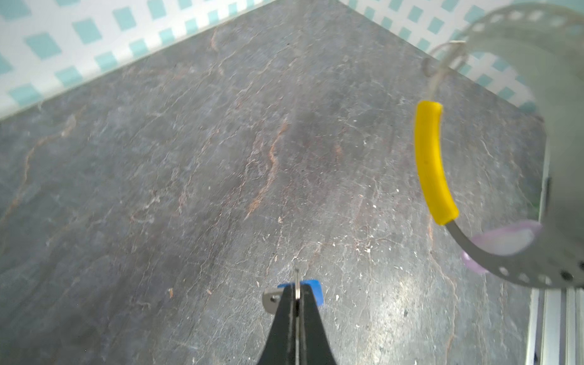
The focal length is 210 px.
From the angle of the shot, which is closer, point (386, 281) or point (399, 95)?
point (386, 281)

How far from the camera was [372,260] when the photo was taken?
280mm

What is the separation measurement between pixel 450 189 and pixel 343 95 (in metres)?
0.248

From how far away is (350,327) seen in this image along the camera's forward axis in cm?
24.3

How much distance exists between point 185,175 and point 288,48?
0.343 m

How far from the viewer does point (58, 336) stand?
0.208 m

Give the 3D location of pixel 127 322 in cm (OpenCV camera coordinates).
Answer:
(-16.5, 13.2, 21.9)

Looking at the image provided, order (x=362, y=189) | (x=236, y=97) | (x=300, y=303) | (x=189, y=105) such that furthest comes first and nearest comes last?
(x=236, y=97) → (x=189, y=105) → (x=362, y=189) → (x=300, y=303)

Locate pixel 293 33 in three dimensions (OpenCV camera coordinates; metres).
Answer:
(0.003, -0.326, 0.489)

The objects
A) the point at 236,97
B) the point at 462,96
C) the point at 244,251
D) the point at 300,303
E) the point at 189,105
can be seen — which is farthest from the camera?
the point at 462,96

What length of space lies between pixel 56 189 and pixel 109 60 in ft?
0.812

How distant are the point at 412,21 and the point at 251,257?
2.268 feet

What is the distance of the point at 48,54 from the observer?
324mm

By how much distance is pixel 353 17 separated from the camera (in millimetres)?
568

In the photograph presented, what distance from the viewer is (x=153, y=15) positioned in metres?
0.396

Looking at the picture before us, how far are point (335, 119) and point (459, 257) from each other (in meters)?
0.277

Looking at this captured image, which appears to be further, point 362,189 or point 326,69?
point 326,69

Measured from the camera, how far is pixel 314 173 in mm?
327

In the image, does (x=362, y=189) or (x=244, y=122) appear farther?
(x=244, y=122)

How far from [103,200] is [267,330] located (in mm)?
246

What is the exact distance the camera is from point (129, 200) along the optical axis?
0.892 feet

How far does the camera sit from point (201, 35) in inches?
17.18

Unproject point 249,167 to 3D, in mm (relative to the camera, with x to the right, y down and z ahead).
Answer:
(-63, -22, 317)
